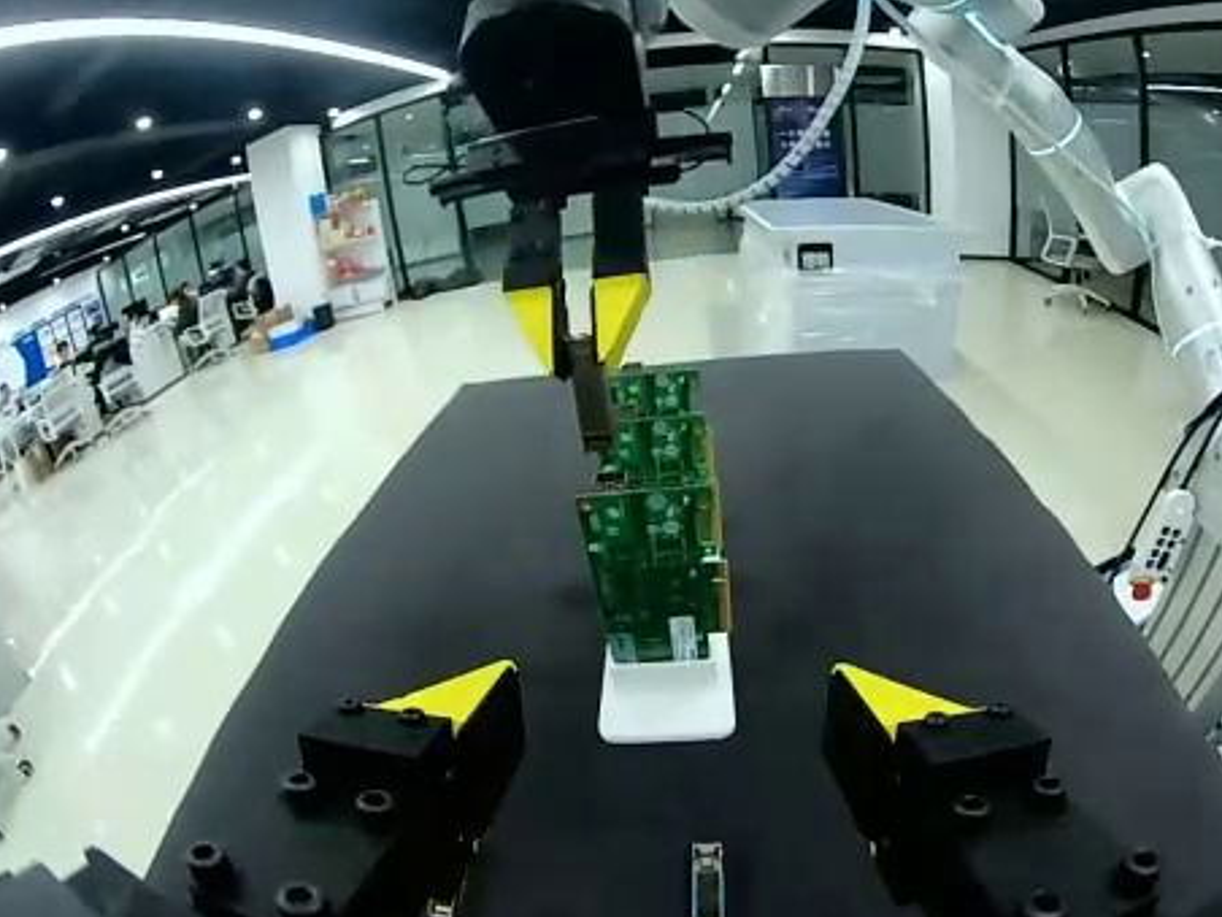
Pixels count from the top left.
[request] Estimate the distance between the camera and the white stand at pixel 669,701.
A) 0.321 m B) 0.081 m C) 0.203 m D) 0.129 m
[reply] A)
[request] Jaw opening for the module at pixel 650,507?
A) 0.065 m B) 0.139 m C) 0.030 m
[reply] A)
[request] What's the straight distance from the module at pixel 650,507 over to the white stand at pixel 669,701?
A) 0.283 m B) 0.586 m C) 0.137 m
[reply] C)
